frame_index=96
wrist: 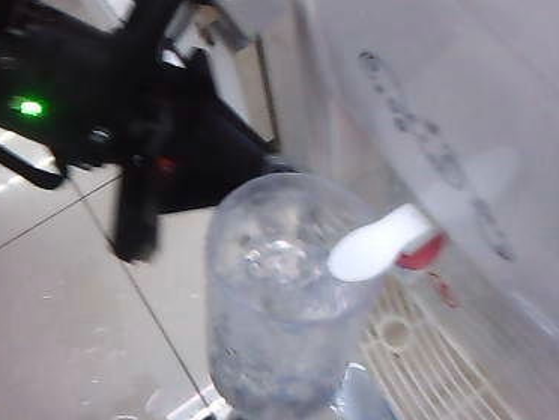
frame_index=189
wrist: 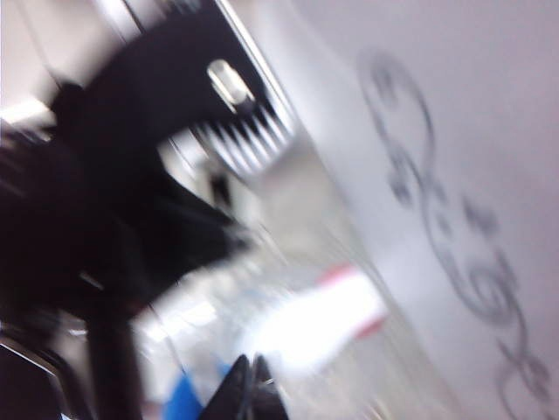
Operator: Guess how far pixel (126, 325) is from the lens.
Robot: Pixel (126, 325) sits about 0.132 m away.
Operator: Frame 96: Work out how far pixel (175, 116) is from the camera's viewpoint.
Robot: Roughly 0.290 m.
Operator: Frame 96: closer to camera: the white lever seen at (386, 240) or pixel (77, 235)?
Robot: The white lever seen at (386, 240) is in front.
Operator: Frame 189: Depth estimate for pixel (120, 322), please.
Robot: Looks like 0.132 m.
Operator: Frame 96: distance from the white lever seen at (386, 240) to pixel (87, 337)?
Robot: Best guess: 0.925 m.
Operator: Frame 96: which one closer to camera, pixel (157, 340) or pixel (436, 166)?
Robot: Pixel (436, 166) is in front.
